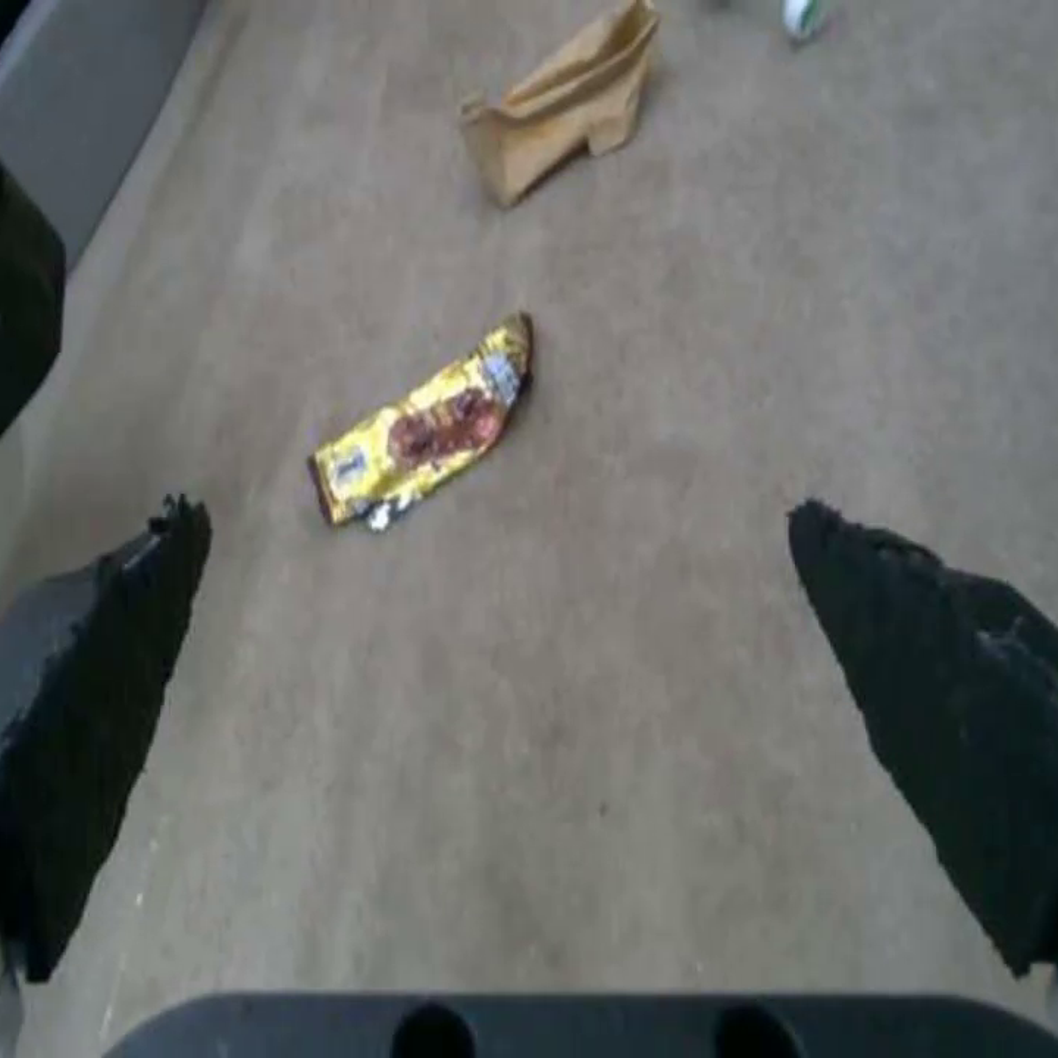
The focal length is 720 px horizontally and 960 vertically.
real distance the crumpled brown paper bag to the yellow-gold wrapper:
0.27 meters
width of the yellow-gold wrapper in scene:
0.07 meters
